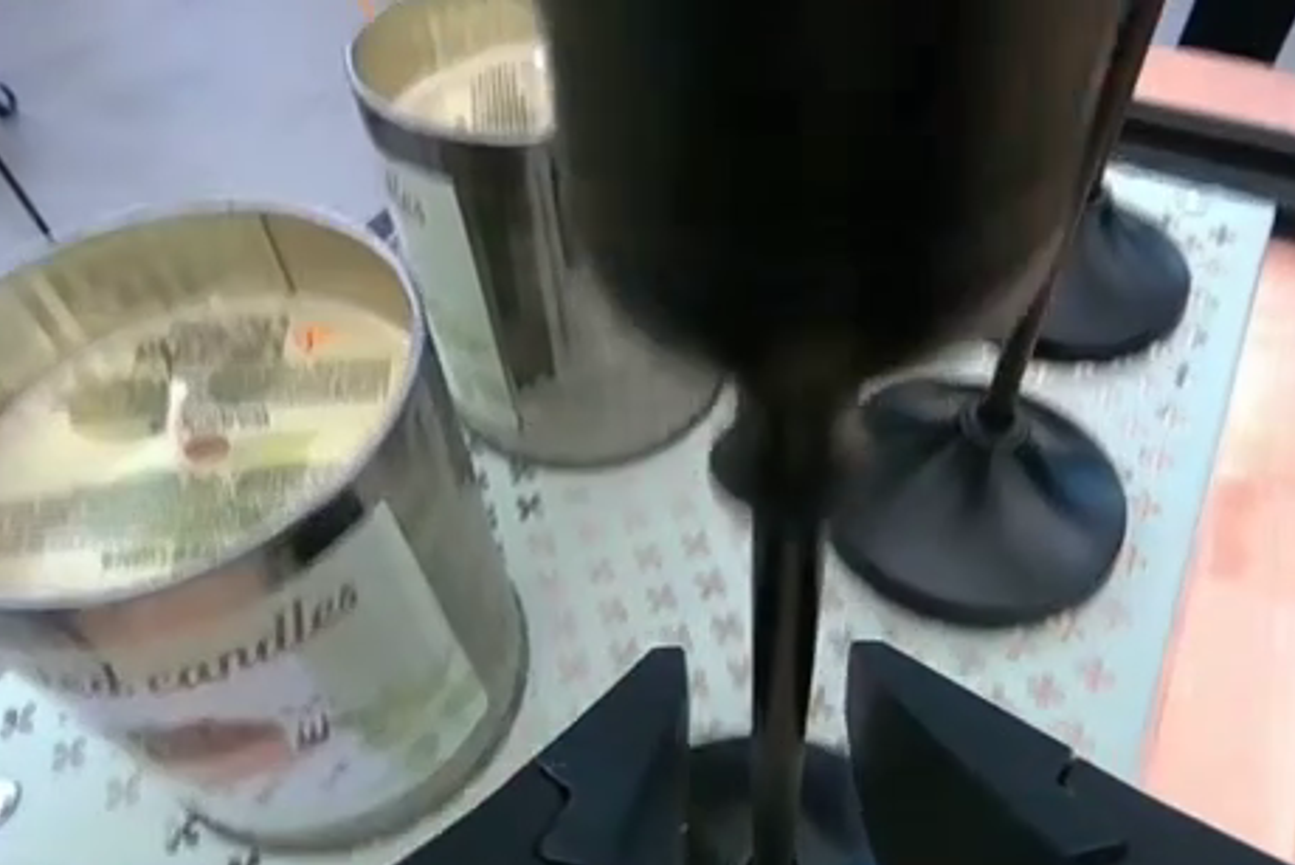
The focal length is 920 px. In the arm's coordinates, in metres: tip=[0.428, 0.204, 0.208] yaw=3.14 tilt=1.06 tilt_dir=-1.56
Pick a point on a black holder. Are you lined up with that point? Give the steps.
Black holder: pixel (1121, 297)
Where the gripper would land, going straight down: (758, 676)
Error right in the picture ≈ 0.094 m
Error up in the picture ≈ 0.119 m
Picture right, in the arm's axes = (cos(yaw), sin(yaw)) = (cos(3.14), sin(3.14)) = (-1.000, 0.002)
Picture up, in the arm's axes = (-sin(yaw), cos(yaw)) = (-0.002, -1.000)
Move = error right * picture right + error up * picture up = 0.094 * (-1.000, 0.002) + 0.119 * (-0.002, -1.000) = (-0.094, -0.119) m
New position = tip + move = (0.428, 0.204) + (-0.094, -0.119) = (0.334, 0.085) m
Distance to move = sqrt((-0.094)^2 + (-0.119)^2) = 0.152 m
Lined up (within 0.02 m)? 0.152 >= 0.02, so no
